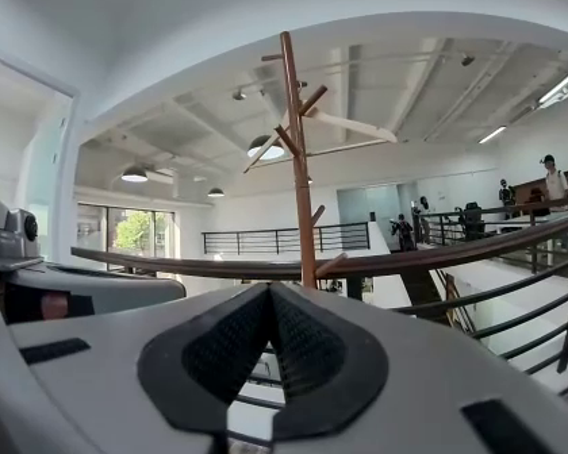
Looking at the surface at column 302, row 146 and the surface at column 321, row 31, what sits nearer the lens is the surface at column 302, row 146.
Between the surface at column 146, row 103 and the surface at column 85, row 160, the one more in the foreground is the surface at column 146, row 103.
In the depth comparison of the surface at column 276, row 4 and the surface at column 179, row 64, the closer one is the surface at column 276, row 4.
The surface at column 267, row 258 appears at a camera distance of 670.3 cm.
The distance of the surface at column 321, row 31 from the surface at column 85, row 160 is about 558.9 cm.
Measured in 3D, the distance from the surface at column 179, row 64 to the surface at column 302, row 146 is 134.0 cm.
